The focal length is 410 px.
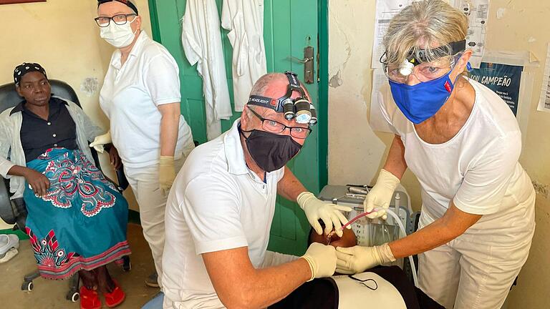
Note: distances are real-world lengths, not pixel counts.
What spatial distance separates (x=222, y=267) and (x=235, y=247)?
0.20 ft

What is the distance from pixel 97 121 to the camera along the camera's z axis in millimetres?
3025

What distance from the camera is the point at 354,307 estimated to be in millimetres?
1207

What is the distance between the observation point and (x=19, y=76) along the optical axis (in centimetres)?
229

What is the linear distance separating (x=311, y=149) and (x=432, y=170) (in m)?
1.02

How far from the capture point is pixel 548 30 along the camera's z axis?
1.43 m

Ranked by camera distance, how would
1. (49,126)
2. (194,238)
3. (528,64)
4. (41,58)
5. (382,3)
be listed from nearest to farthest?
(194,238) < (528,64) < (382,3) < (49,126) < (41,58)

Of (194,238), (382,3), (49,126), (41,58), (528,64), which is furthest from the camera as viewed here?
(41,58)

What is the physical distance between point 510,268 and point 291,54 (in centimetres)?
142

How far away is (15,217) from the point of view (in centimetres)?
216

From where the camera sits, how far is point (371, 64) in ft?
6.67

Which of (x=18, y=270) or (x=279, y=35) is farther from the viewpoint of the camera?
(x=18, y=270)

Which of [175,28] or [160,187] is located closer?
[160,187]

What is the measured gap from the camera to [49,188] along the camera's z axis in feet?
7.26

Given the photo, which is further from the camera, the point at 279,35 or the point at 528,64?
the point at 279,35

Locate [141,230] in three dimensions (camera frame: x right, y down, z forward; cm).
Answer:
(-99, 57, 305)

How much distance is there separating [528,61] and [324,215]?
948mm

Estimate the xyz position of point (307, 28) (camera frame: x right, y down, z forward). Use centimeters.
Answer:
(17, -65, 212)

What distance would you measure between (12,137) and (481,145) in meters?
2.34

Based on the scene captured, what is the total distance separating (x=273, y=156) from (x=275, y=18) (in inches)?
47.7

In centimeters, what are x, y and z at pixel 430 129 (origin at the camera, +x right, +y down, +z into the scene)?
(50, -8, 133)

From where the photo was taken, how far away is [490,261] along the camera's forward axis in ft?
4.48

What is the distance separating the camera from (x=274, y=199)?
143cm
